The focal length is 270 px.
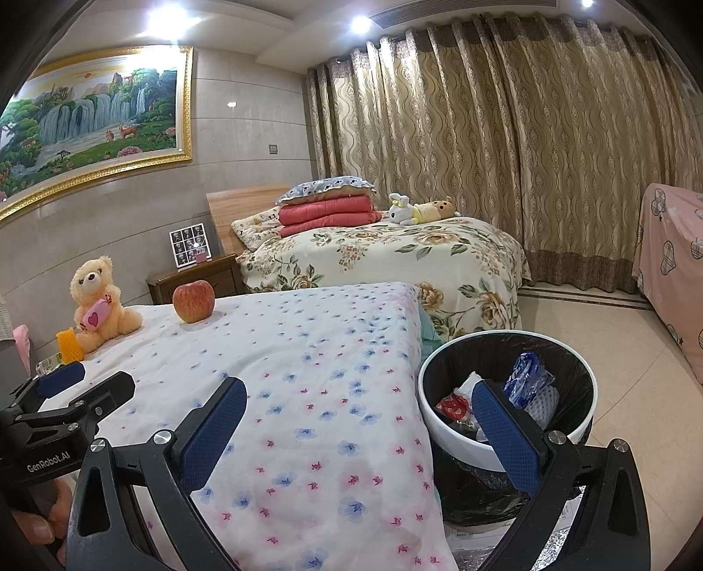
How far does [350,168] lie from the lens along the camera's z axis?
2.20m

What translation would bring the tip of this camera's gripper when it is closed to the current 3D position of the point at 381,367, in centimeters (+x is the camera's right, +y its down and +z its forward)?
(2.3, 3.0, 13.5)

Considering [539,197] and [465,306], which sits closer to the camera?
[465,306]

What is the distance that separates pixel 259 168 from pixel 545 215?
2.22 meters

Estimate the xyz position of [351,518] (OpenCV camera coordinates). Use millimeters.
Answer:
(-3, 124, 117)

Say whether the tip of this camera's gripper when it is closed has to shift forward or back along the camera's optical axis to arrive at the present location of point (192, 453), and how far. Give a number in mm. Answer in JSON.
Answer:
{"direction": "back", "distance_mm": 69}

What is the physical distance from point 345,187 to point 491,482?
59.30 inches

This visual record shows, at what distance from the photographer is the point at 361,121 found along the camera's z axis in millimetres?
1984

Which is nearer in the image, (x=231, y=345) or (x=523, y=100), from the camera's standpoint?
(x=231, y=345)

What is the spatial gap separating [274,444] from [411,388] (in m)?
0.13

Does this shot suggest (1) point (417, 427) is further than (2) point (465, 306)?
No

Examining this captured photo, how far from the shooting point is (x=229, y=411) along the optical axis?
0.09m

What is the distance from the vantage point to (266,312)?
458mm

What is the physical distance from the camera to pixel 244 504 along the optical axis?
126mm

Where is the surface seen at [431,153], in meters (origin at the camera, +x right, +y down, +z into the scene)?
(0.563, -1.126, 1.779)

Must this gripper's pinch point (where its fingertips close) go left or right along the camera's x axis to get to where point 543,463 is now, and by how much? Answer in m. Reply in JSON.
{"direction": "right", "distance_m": 0.052}

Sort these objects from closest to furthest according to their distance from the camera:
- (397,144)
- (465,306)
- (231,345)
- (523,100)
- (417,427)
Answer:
(417,427)
(231,345)
(465,306)
(523,100)
(397,144)

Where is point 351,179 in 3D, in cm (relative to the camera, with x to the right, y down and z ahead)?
(-3.1, -69.7, 143.7)

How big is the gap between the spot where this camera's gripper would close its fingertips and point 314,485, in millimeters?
88

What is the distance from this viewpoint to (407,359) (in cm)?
27.8

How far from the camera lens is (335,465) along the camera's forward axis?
0.16 m

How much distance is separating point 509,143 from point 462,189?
0.52 metres

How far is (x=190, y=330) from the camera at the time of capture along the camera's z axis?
0.43 meters

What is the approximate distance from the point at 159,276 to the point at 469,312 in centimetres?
163.0

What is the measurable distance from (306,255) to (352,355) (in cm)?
103.4

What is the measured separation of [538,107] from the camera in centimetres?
117.7

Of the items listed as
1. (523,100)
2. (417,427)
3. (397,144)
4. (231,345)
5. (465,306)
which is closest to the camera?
(417,427)
